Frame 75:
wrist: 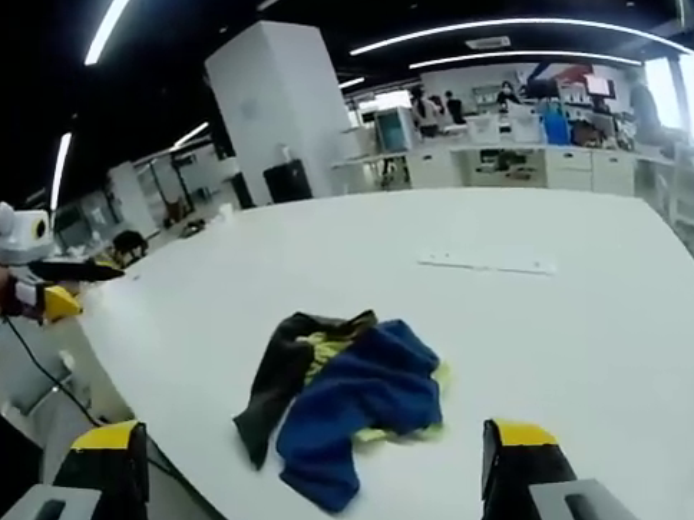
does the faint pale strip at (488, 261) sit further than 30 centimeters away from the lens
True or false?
true
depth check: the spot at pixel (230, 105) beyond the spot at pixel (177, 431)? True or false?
true
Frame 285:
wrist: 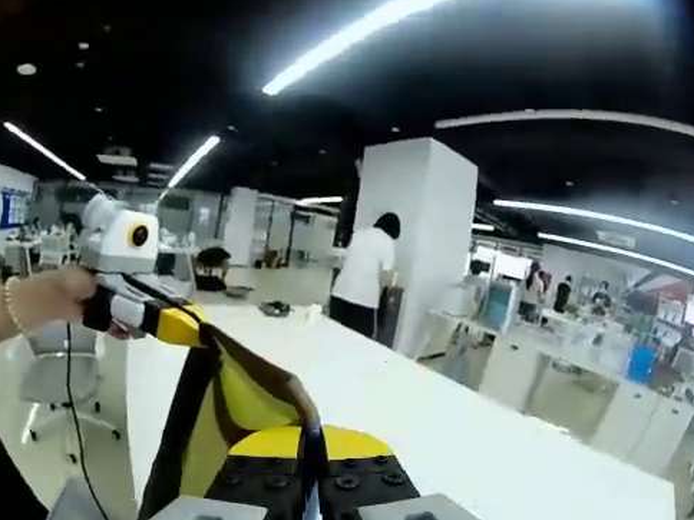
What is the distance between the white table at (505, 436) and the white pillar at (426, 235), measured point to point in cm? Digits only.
239.3
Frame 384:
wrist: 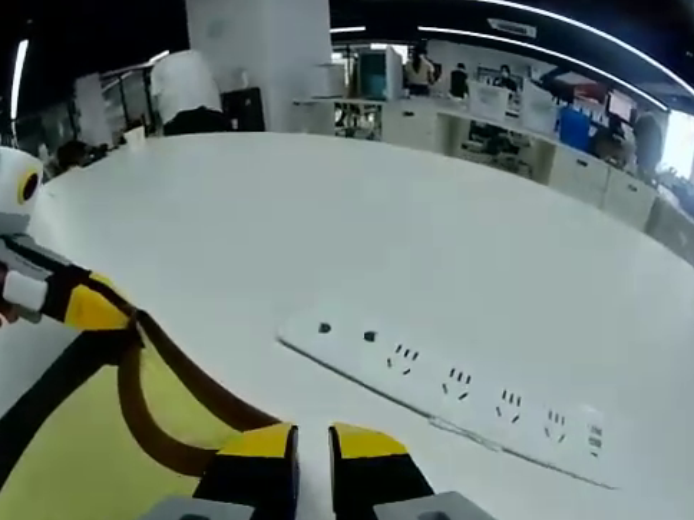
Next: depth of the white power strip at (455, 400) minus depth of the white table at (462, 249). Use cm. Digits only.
-14.9
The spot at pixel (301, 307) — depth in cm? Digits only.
24.5
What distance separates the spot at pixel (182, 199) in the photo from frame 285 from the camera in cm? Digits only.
532.0
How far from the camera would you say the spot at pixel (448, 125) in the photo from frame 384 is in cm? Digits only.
202.6
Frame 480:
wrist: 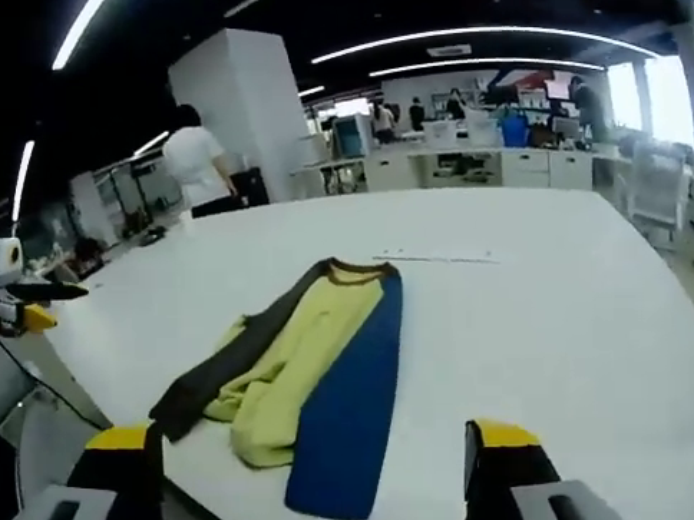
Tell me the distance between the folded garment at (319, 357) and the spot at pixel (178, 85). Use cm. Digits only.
376.1
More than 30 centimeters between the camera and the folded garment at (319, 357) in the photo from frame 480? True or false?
true
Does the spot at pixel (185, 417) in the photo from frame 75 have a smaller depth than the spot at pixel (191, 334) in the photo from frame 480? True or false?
true
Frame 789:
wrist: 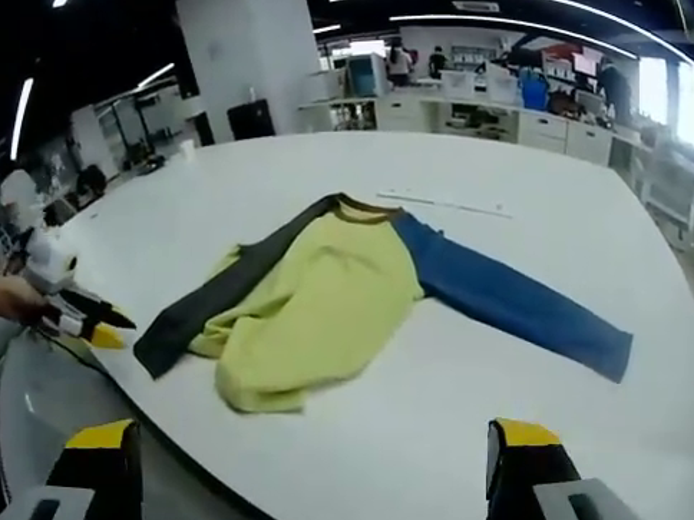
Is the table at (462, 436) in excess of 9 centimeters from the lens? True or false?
true
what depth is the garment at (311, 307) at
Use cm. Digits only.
35.8
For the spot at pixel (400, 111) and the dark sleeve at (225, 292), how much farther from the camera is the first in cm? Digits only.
181.7
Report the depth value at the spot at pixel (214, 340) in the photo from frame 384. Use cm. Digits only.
21.2
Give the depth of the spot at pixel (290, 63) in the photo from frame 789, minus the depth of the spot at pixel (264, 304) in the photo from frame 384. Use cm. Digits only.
239.1
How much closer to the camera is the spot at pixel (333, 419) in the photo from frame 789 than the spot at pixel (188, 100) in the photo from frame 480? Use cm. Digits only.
253.9
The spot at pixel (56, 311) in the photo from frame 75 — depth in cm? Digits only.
21.8
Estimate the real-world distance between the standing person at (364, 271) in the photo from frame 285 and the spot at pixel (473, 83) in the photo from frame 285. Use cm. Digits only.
185.0
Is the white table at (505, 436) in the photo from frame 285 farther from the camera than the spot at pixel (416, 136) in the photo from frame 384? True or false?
false
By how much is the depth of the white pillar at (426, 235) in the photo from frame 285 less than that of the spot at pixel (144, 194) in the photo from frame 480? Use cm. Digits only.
201.0
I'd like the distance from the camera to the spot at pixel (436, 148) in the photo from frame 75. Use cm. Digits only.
227.2
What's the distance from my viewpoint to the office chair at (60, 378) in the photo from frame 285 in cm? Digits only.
97.9
